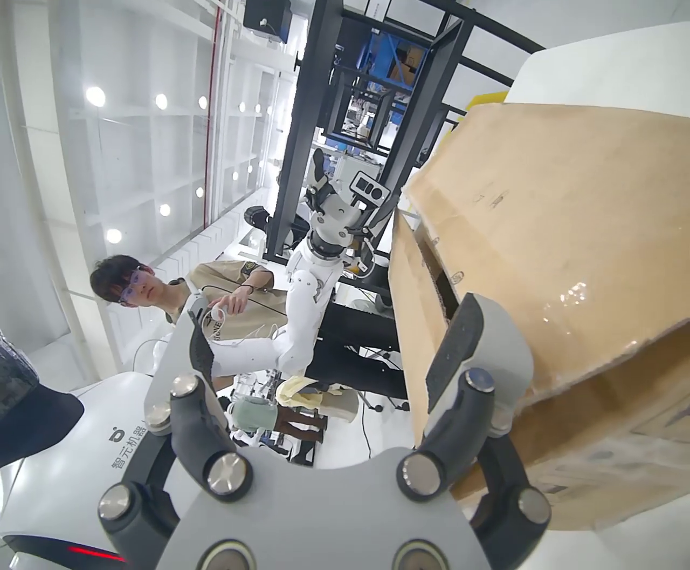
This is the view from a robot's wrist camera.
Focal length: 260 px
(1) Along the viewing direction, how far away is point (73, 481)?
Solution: About 30.1 cm
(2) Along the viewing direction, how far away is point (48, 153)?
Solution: About 168.5 cm
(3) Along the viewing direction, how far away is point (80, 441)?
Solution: About 33.6 cm
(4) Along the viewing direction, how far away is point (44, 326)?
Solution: About 200.7 cm
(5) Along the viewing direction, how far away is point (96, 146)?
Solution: About 244.0 cm
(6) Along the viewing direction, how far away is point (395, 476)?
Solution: About 5.7 cm
